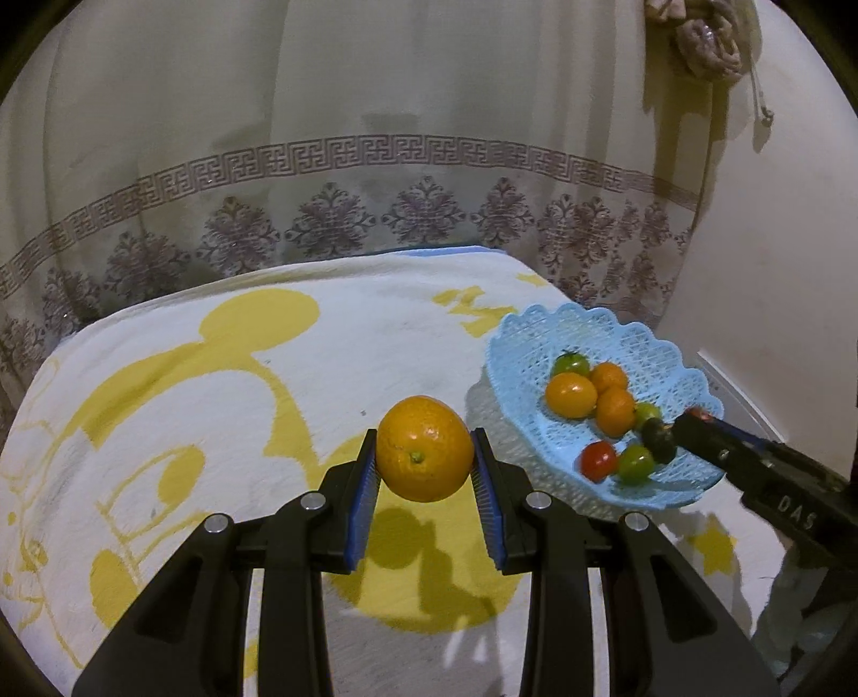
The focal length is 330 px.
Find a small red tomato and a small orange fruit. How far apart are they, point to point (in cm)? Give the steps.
Small red tomato: pixel (600, 455), depth ≈ 19.7 cm
Small orange fruit: pixel (424, 446), depth ≈ 9.3 cm
Offset across the image ≈ 12.9 cm
Depth offset = 19.7 - 9.3 = 10.4 cm
Total distance = √(offset across the image² + depth offset²) = √(12.9² + 10.4²) = 16.6 cm
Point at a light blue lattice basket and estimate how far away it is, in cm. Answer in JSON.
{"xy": [523, 351], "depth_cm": 27.6}
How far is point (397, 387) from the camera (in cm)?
27.9
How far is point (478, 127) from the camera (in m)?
0.441
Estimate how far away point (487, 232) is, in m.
0.588
